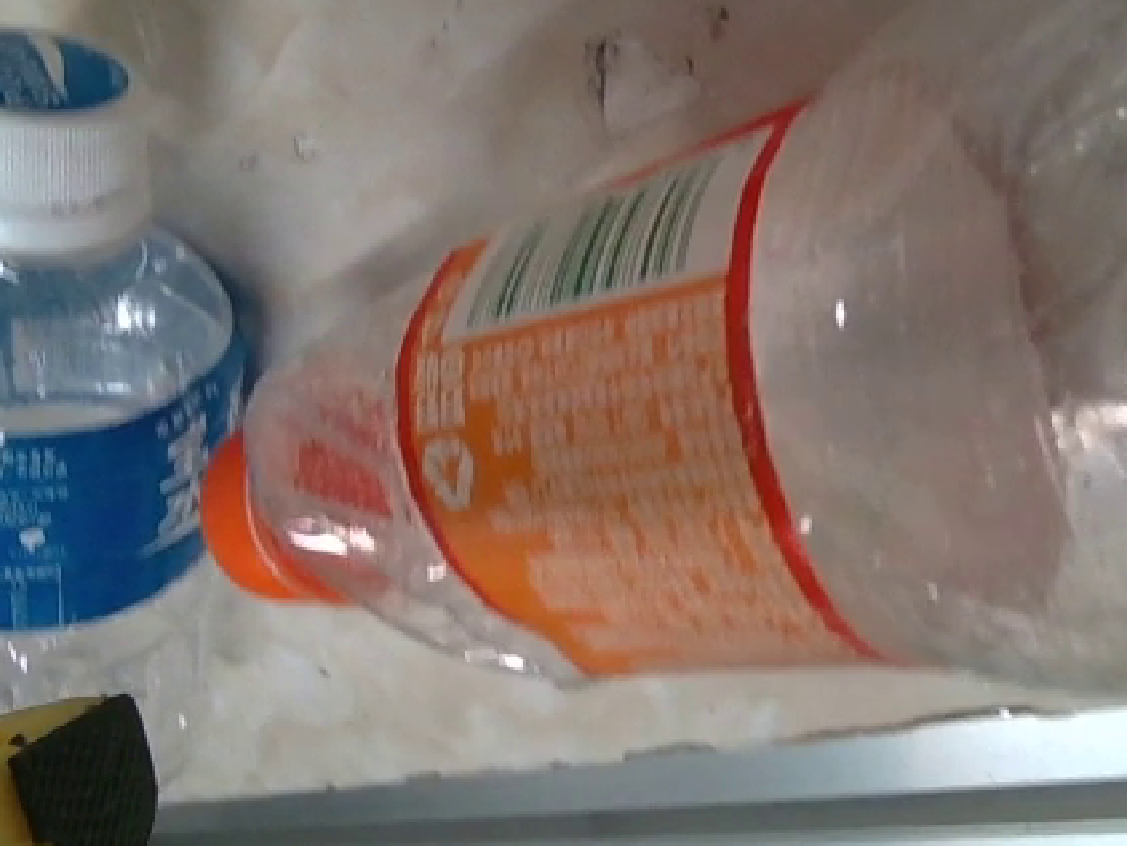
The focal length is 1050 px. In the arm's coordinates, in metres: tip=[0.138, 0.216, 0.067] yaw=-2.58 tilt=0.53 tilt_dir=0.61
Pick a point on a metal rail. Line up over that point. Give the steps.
Metal rail: at (658, 839)
Where the gripper would land: (698, 703)
Offset right in the image ≈ -0.037 m
Offset up in the image ≈ -0.106 m
Image right, in the arm's axes = (cos(yaw), sin(yaw)) = (cos(-2.58), sin(-2.58)) = (-0.846, -0.533)
Image up, in the arm's axes = (-sin(yaw), cos(yaw)) = (0.533, -0.846)
Move = offset right × image right + offset up × image up = -0.037 × (-0.846, -0.533) + (-0.106) × (0.533, -0.846) = (-0.025, 0.109) m
Target = tip + move = (0.138, 0.216) + (-0.025, 0.109) = (0.113, 0.325) m
Distance to move = √((-0.025)² + 0.109²) = 0.112 m
Lined up before moving (within 0.02 m)? 0.112 ≥ 0.02, so no
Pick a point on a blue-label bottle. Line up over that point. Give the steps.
Blue-label bottle: at (20, 449)
Where the gripper would land: (698, 703)
Offset right in the image ≈ -0.111 m
Offset up in the image ≈ -0.007 m (measured in the arm's xy plane; from this camera angle, the point appears above the landing spot)
Image right, in the arm's axes = (cos(yaw), sin(yaw)) = (cos(-2.58), sin(-2.58)) = (-0.846, -0.533)
Image up, in the arm's axes = (-sin(yaw), cos(yaw)) = (0.533, -0.846)
Move = offset right × image right + offset up × image up = -0.111 × (-0.846, -0.533) + (-0.007) × (0.533, -0.846) = (0.090, 0.065) m
Target = tip + move = (0.138, 0.216) + (0.090, 0.065) = (0.228, 0.281) m
Distance to move = √(0.090² + 0.065²) = 0.111 m
Lined up before moving (within 0.02 m)? 0.111 ≥ 0.02, so no
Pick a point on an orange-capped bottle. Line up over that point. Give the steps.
Orange-capped bottle: at (685, 425)
Where the gripper would land: (698, 703)
Offset right in the image ≈ 0.001 m
Offset up in the image ≈ 0.034 m
Image right, in the arm's axes = (cos(yaw), sin(yaw)) = (cos(-2.58), sin(-2.58)) = (-0.846, -0.533)
Image up, in the arm's axes = (-sin(yaw), cos(yaw)) = (0.533, -0.846)
Move = offset right × image right + offset up × image up = 0.001 × (-0.846, -0.533) + 0.034 × (0.533, -0.846) = (0.017, -0.029) m
Target = tip + move = (0.138, 0.216) + (0.017, -0.029) = (0.155, 0.187) m
Distance to move = √(0.017² + (-0.029)²) = 0.034 m
Lined up before moving (within 0.02 m)? 0.034 ≥ 0.02, so no
